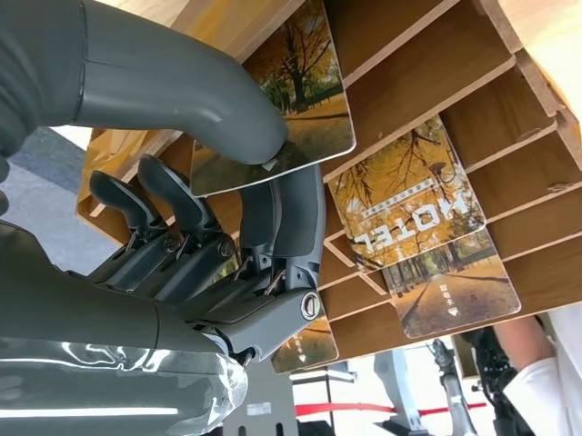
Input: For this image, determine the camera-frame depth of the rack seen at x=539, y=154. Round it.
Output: 14 centimeters.
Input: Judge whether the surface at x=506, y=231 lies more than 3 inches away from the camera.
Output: Yes.
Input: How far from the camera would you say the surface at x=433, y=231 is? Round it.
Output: 14 centimeters.
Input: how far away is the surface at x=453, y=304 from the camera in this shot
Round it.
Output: 17 centimeters.
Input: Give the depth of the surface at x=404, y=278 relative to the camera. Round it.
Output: 18 centimeters.
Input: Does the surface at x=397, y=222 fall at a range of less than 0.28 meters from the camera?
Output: Yes.
